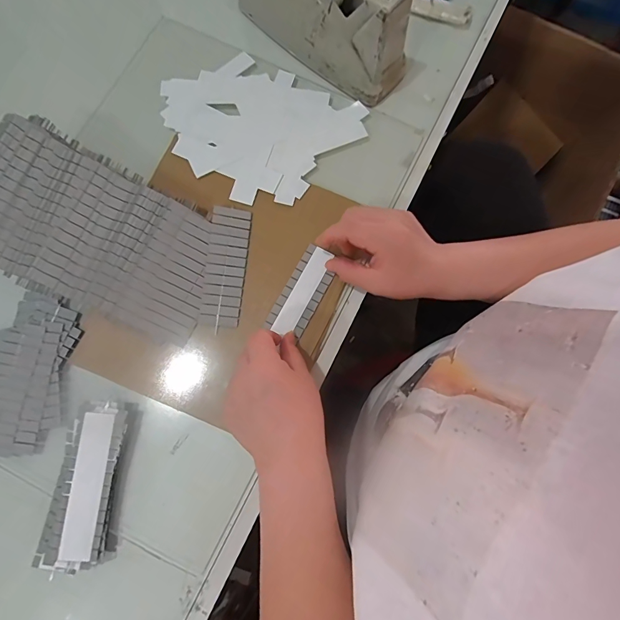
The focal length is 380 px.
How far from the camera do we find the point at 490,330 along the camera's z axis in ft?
0.979

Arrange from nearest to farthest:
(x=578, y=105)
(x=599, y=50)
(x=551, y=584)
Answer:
1. (x=551, y=584)
2. (x=599, y=50)
3. (x=578, y=105)

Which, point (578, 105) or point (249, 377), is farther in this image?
point (578, 105)

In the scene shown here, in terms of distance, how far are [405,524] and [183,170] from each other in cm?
39.6

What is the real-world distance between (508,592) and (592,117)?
1.061 m

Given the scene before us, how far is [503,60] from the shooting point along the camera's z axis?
0.849 meters

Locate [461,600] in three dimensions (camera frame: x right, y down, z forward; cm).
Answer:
(8.0, 15.3, 20.0)

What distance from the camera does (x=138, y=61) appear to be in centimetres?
44.8

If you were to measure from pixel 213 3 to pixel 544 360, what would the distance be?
66.2 centimetres

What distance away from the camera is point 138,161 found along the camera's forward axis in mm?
426

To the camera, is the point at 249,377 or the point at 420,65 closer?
the point at 249,377

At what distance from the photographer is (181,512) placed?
366 millimetres

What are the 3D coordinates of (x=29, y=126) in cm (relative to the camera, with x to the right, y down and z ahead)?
(-26.3, -17.2, 35.7)

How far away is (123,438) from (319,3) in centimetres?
47.3

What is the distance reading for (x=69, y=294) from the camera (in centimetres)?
35.7

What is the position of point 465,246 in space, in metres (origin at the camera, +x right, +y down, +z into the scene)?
(0.151, -0.062, 0.370)

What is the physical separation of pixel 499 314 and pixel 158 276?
0.313m

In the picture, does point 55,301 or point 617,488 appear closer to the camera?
point 617,488

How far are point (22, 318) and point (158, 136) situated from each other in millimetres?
240

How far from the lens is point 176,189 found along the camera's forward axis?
1.358ft

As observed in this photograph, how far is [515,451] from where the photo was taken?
0.764 ft

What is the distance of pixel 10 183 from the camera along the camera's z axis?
1.149 ft

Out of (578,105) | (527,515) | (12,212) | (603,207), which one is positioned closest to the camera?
(527,515)
